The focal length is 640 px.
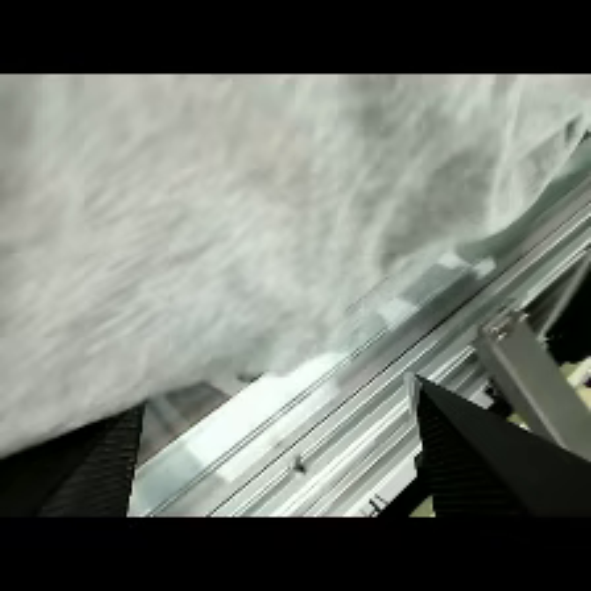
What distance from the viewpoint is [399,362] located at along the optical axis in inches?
13.33

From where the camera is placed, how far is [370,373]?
32.0cm

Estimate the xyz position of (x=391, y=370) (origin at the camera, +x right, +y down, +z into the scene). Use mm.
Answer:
(61, 34, 334)

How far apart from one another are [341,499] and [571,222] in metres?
0.223

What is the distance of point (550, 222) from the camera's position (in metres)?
0.385

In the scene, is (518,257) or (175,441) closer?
(175,441)

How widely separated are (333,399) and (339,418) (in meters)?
0.018

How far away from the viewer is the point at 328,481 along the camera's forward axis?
33.8 centimetres

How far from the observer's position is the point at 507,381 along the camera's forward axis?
1.114 feet

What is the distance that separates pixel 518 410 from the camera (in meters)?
0.336

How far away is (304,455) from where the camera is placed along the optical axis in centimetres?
31.5

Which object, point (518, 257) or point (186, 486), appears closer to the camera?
point (186, 486)

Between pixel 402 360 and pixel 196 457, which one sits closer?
pixel 196 457

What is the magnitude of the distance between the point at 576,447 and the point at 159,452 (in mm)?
216

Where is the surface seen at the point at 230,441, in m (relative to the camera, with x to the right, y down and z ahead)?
(-0.018, 0.054, 0.250)

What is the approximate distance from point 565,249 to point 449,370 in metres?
0.117

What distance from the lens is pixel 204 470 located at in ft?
0.818

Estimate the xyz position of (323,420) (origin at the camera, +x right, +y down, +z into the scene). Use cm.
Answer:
(2.3, 5.6, 31.0)

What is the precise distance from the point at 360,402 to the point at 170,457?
0.427ft

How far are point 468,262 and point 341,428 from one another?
0.352 ft

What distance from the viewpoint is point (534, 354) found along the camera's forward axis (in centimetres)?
35.2
